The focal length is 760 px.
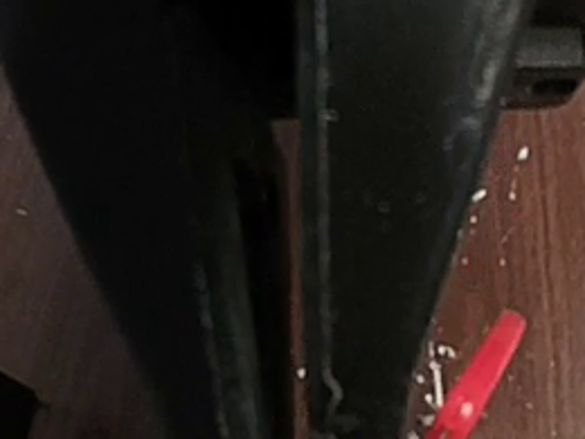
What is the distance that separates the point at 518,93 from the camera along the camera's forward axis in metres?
0.113

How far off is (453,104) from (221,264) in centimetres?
2.6

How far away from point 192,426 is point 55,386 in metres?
0.342

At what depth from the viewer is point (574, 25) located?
10.5cm

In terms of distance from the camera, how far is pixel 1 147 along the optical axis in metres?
0.499

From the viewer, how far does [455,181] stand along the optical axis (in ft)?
0.214

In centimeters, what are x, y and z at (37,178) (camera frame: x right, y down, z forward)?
(-16.4, -2.7, 46.9)

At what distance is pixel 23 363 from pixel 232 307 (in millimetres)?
366

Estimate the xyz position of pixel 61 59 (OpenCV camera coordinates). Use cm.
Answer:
(-2.2, -1.5, 6.8)

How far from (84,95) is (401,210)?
0.101 ft

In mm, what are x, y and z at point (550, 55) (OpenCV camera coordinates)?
(38, -25, 106)

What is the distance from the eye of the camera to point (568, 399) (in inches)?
11.79

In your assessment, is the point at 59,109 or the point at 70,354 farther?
the point at 70,354

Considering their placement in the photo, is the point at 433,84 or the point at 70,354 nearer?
the point at 433,84

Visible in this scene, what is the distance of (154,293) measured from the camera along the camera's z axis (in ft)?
0.231

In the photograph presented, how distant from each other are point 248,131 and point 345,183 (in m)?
0.021

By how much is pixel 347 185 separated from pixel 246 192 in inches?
0.65

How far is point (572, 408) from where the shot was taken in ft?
0.975

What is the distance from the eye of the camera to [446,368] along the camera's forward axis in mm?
325

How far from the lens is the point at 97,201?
69 millimetres
